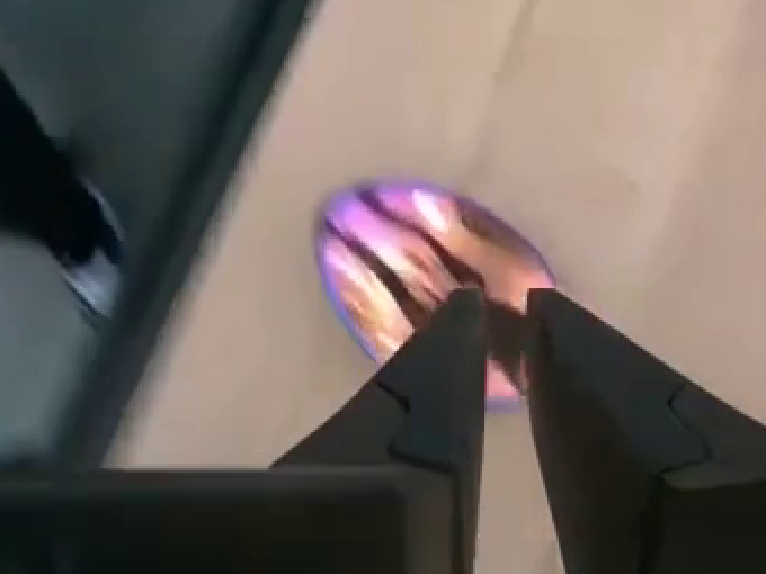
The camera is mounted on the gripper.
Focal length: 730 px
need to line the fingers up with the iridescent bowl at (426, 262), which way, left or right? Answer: left
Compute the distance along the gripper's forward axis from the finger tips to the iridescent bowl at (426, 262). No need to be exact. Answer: roughly 2 in
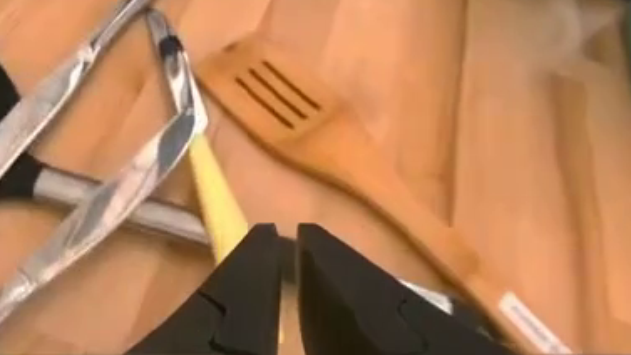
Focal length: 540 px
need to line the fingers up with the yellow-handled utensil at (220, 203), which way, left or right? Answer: left
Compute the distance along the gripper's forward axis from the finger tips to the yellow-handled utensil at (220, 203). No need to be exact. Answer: roughly 5 in
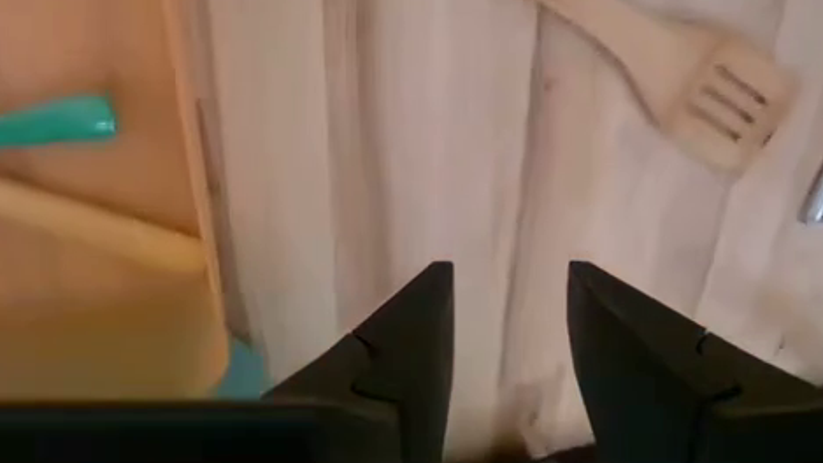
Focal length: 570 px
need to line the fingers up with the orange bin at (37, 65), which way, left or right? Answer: left
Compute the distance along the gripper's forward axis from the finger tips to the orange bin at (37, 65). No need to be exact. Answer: roughly 4 in
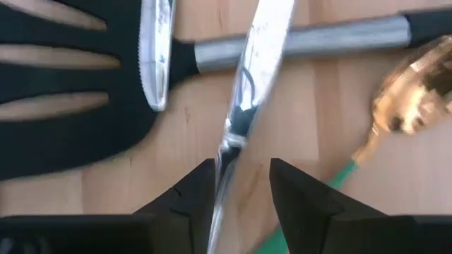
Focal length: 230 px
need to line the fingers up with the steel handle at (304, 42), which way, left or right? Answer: right
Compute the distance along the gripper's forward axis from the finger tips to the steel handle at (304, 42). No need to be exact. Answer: roughly 1 in
